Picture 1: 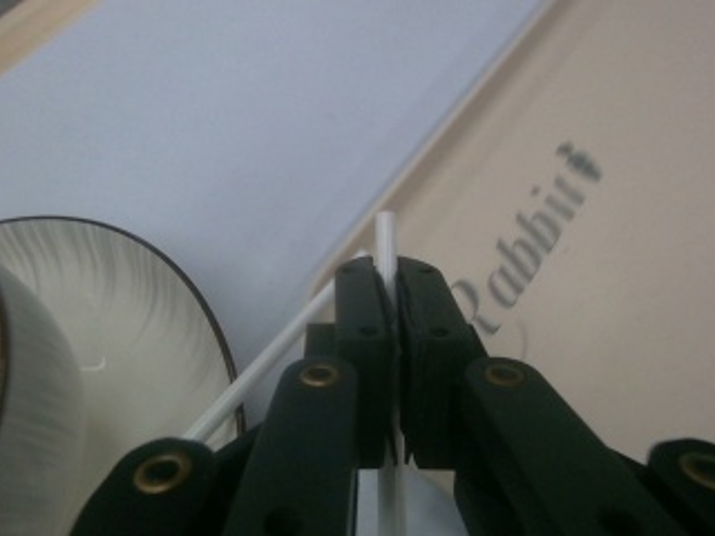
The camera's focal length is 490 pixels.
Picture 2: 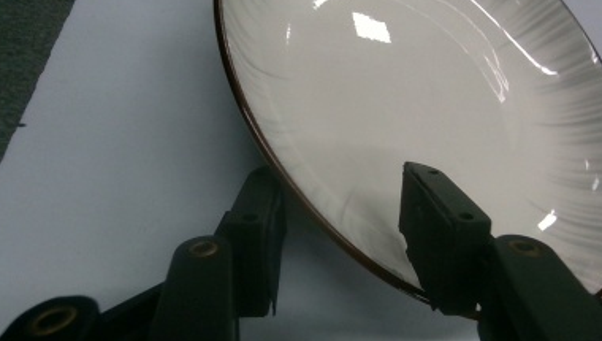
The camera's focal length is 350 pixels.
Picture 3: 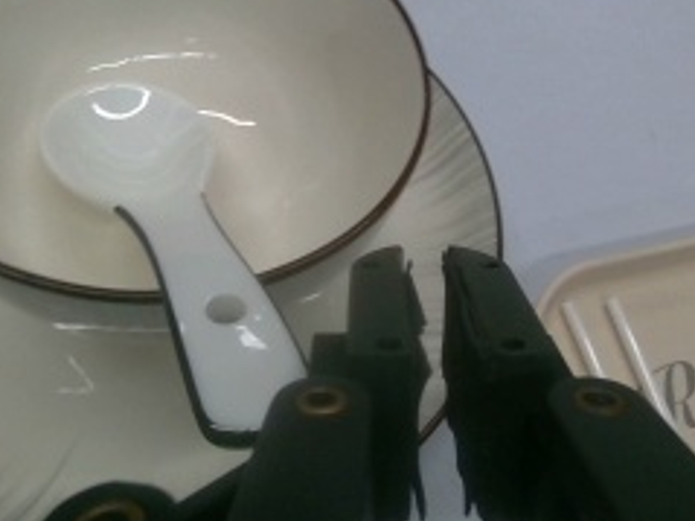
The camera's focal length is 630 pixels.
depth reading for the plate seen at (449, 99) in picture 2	6 inches.
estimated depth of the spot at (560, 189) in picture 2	6 inches.
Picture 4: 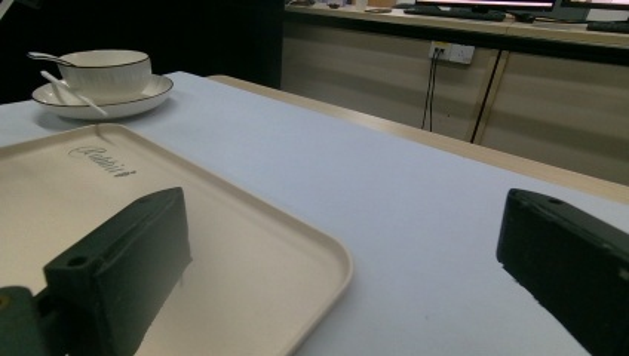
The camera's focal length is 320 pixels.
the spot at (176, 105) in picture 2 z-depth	5 inches.
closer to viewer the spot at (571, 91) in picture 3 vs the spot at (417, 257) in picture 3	The spot at (417, 257) in picture 3.
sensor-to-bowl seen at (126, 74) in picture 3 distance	7 inches.
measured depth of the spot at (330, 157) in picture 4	15 inches.
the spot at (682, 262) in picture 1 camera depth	6 inches.
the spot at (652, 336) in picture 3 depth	8 inches.
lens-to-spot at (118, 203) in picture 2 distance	4 inches.
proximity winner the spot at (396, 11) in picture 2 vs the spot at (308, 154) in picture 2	The spot at (308, 154) in picture 2.
